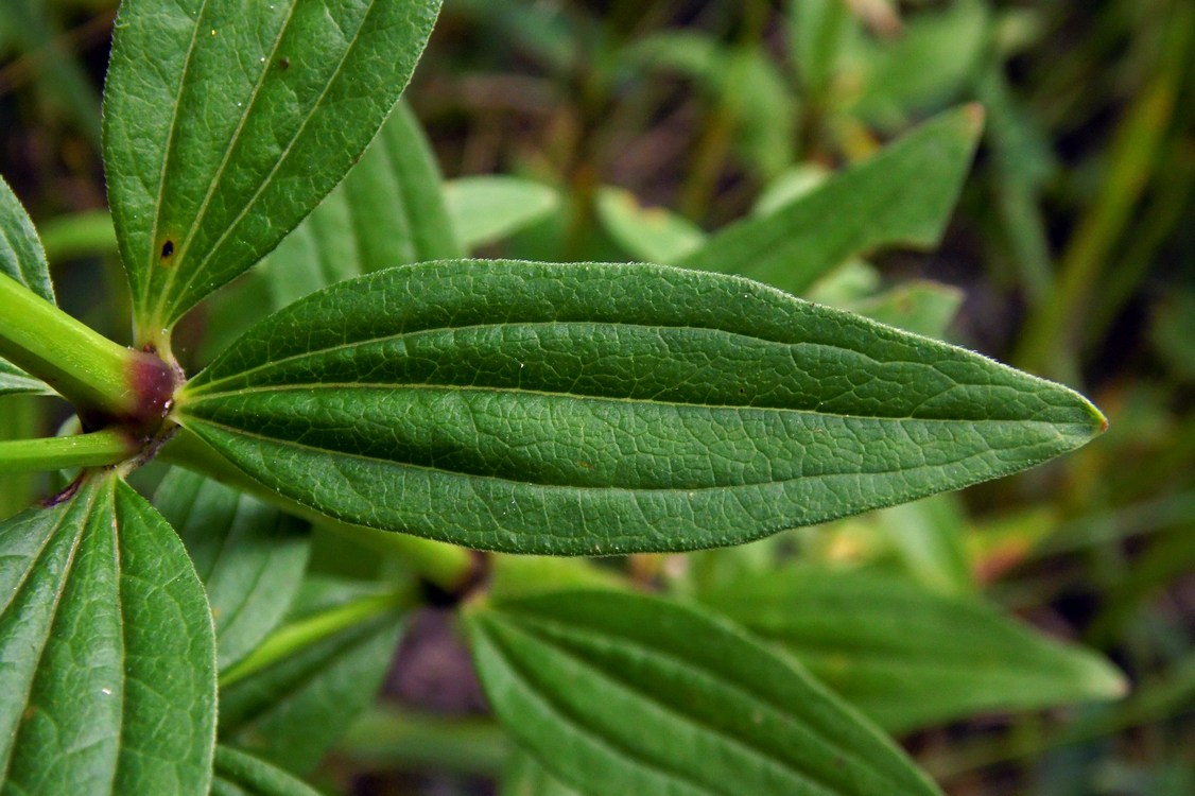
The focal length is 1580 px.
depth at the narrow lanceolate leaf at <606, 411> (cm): 13.5
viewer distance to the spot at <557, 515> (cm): 13.4
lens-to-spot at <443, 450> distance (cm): 13.6
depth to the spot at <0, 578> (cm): 13.3
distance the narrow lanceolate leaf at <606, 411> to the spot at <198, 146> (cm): 4.4
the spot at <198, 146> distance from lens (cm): 14.2
